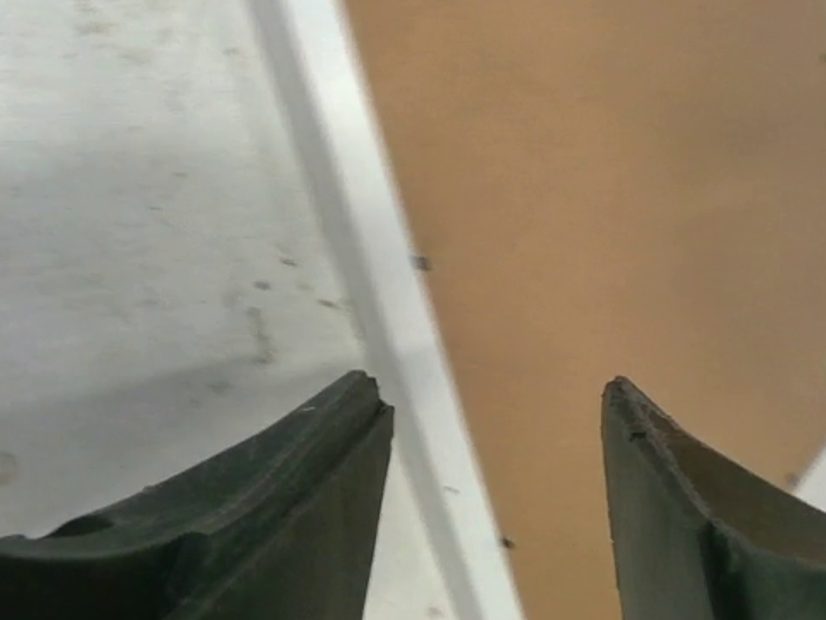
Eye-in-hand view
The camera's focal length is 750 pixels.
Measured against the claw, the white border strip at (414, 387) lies left.
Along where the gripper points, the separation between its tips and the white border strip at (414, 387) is 3.7 centimetres.
